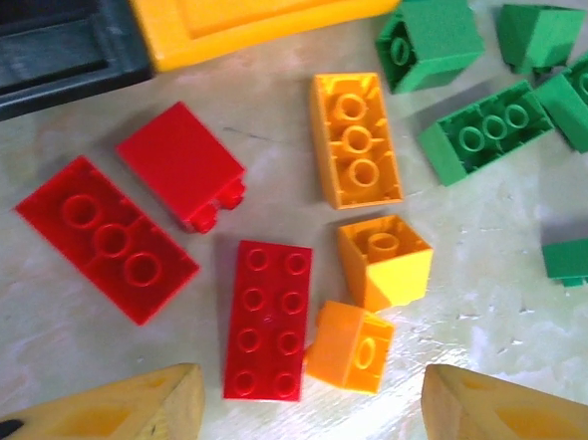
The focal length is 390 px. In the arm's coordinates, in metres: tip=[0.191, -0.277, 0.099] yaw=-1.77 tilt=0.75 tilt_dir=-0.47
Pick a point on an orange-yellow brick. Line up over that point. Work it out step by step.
Orange-yellow brick: pixel (346, 355)
Spot straight below the gripper: (273, 342)
Error right in the picture ≈ 0.026 m
Error up in the picture ≈ -0.005 m
Picture right, in the arm's axes = (cos(yaw), sin(yaw)) = (cos(-1.77), sin(-1.77)) = (-0.198, -0.980)
Picture up, in the arm's axes = (-sin(yaw), cos(yaw)) = (0.980, -0.198)
Move = error right × picture right + error up × picture up = 0.026 × (-0.198, -0.980) + (-0.005) × (0.980, -0.198) = (-0.010, -0.024) m
Goal = tip + move = (0.191, -0.277) + (-0.010, -0.024) = (0.181, -0.301) m
Distance to move = √((-0.010)² + (-0.024)²) = 0.026 m
Lined up to begin with (within 0.02 m)? 0.026 ≥ 0.02, so no
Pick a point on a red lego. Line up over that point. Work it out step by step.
Red lego: pixel (79, 211)
Spot straight below the gripper: (273, 342)
Error right in the picture ≈ -0.078 m
Error up in the picture ≈ 0.048 m
Picture right, in the arm's axes = (cos(yaw), sin(yaw)) = (cos(-1.77), sin(-1.77)) = (-0.198, -0.980)
Picture up, in the arm's axes = (-sin(yaw), cos(yaw)) = (0.980, -0.198)
Move = error right × picture right + error up × picture up = -0.078 × (-0.198, -0.980) + 0.048 × (0.980, -0.198) = (0.062, 0.067) m
Goal = tip + move = (0.191, -0.277) + (0.062, 0.067) = (0.253, -0.210) m
Distance to move = √(0.062² + 0.067²) = 0.091 m
Lined up to begin with (within 0.02 m)? 0.091 ≥ 0.02, so no
